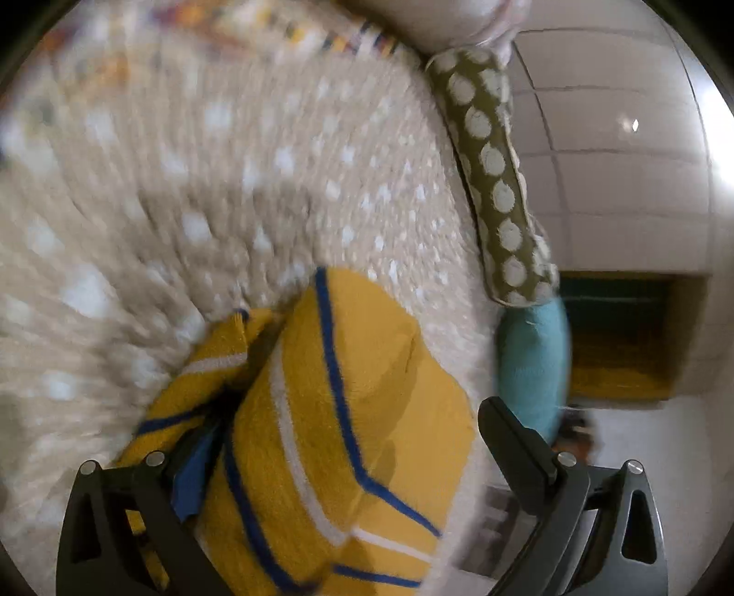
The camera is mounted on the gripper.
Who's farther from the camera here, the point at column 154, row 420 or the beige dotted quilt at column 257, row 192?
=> That would be the beige dotted quilt at column 257, row 192.
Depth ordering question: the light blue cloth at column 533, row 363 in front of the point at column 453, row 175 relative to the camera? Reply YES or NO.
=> NO.
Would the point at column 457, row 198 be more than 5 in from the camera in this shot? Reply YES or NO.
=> YES.
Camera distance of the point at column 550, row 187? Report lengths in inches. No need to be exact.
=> 60 in, roughly.
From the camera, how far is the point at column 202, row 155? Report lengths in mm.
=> It's roughly 74 mm from the lens.
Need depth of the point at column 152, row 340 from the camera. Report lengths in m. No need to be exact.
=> About 0.06 m.
